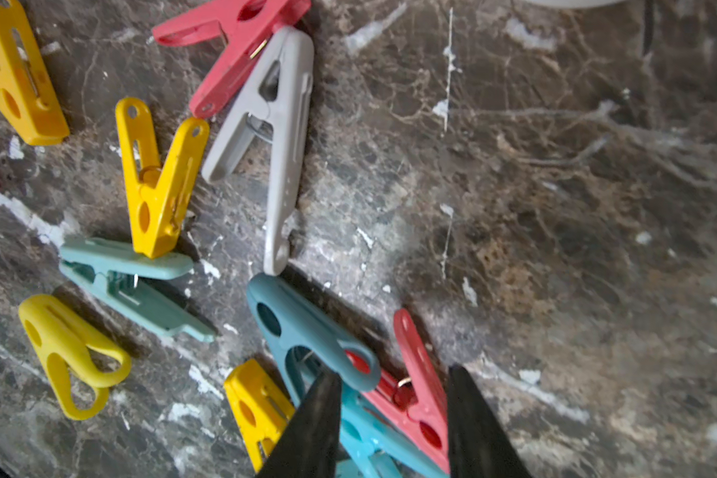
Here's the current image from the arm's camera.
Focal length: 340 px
If the end effector wanted to touch the red peg seen at [234, 32], how should it shift along each of its own axes? Left: 2 in / up: 3 in / forward: 2 in
Shift the hand to face the loose grey peg seen at [276, 131]: how much over and up or down? Left: 1 in / up: 2 in
how much further forward from the fingertips to the dark teal peg seen at [308, 329] 1 in
Left or right of the claw is the dark teal peg seen at [308, 329]? Left
